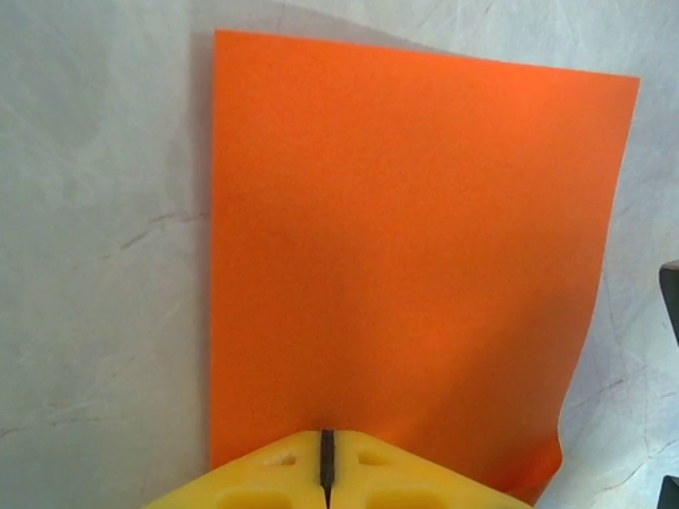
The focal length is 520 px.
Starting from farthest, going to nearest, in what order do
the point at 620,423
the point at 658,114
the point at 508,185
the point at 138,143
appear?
the point at 620,423, the point at 658,114, the point at 508,185, the point at 138,143

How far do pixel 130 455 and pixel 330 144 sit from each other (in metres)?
0.052

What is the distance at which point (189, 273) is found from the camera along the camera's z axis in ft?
0.226

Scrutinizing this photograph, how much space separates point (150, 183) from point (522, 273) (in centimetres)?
7.8

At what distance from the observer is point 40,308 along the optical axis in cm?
6.0

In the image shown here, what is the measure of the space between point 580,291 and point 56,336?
112 millimetres

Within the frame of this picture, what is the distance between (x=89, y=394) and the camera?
6.6 cm

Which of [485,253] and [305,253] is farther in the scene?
[485,253]

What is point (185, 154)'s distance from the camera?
0.064 meters

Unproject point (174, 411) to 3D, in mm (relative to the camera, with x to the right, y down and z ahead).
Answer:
(-24, 23, 74)

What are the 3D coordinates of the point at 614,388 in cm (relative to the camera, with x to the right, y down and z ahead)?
(8.2, 4.0, 15.5)

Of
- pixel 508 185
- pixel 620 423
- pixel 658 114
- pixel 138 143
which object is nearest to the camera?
pixel 138 143

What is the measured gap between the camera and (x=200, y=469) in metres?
0.079

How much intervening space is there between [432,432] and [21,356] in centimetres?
7.9

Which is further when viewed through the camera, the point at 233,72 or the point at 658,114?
the point at 658,114

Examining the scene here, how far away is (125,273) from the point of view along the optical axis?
2.52 inches

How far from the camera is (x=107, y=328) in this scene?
0.212 feet

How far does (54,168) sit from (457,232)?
65 mm

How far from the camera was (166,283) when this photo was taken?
67mm

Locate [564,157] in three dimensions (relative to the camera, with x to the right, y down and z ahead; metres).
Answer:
(0.045, -0.019, 0.106)

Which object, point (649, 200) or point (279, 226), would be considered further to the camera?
point (649, 200)

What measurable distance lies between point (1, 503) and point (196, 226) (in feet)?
0.141

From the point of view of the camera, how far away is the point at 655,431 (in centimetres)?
18.6
